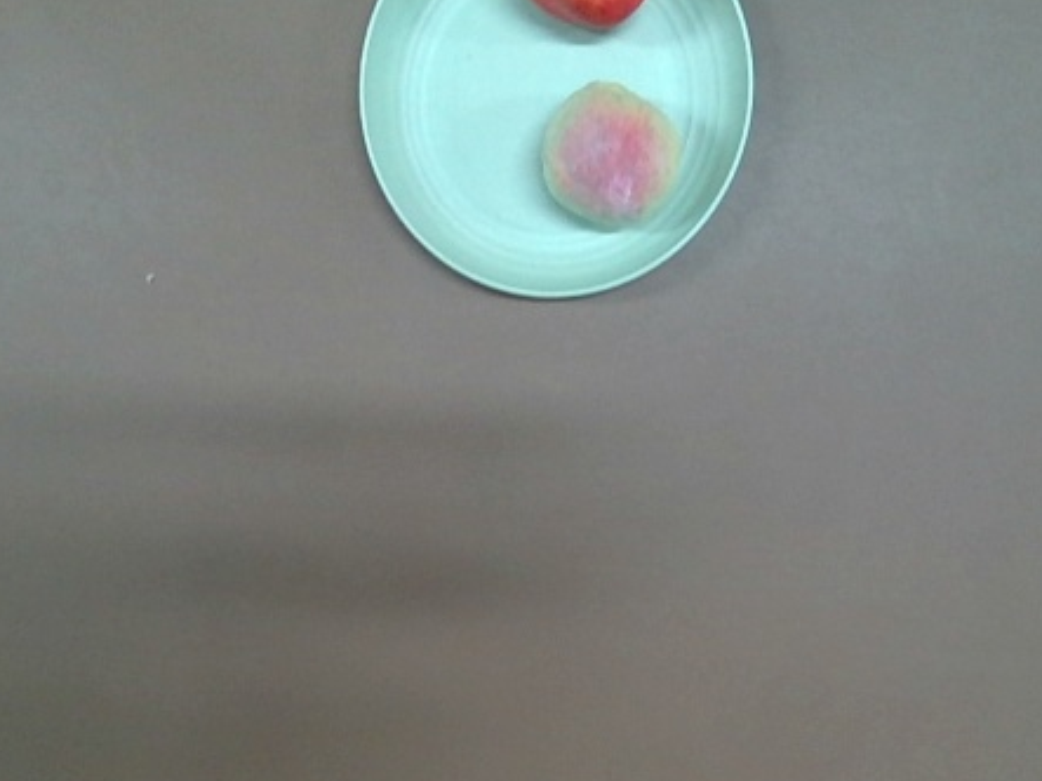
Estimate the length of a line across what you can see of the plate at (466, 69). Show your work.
Physical size ≈ 22.4 cm
Edge pixels: (361, 119), (749, 119)
Size in pixels = 749 - 361 = 388 px
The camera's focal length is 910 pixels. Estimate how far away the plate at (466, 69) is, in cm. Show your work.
Distance from the camera = focal length × physical size / size in pixels = 910 × 22.4 / 388 = 52.5 cm
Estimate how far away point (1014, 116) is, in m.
0.524
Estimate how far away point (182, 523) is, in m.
0.615
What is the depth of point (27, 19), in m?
0.547
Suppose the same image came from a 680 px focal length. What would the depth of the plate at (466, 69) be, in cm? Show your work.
Distance from the camera = focal length × physical size / size in pixels = 680 × 22.4 / 388 = 39.3 cm
